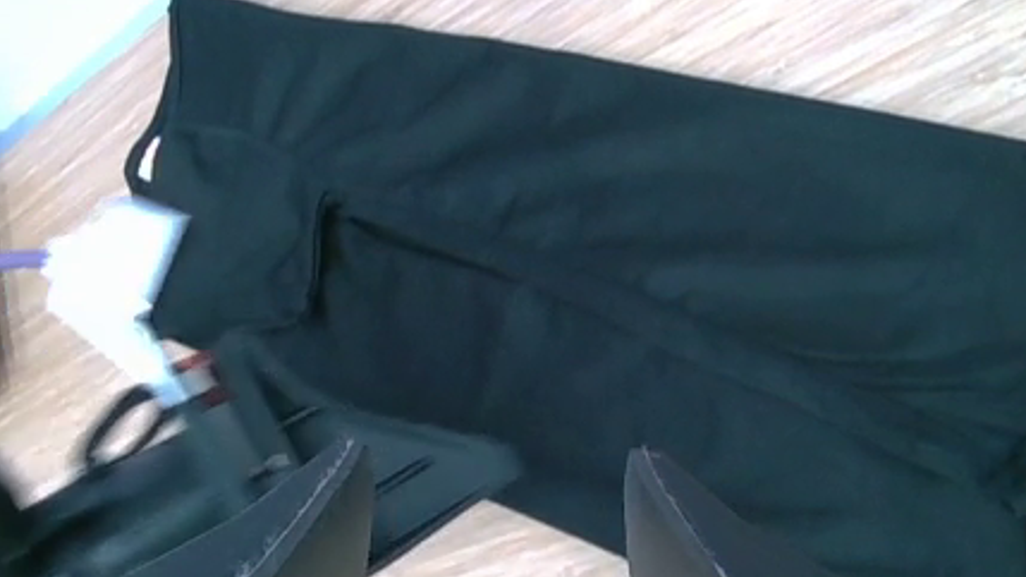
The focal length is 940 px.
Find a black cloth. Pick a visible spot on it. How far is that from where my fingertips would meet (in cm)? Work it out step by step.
Where the fingertips would meet: pixel (493, 462), depth: about 14.9 cm
Black cloth: pixel (902, 336), depth: about 35.8 cm
Forward = object depth - fingertip depth = 35.8 - 14.9 = 20.9 cm
Right of the fingertips: about 15.3 cm
Down from the fingertips: about -2.3 cm
Straight-line distance = sqrt(forward^2 + right^2 + down^2) = sqrt(20.9^2 + 15.3^2 + (-2.3)^2) = 26.0 cm
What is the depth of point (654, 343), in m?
0.413
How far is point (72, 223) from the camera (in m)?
0.677
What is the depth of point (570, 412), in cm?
43.2
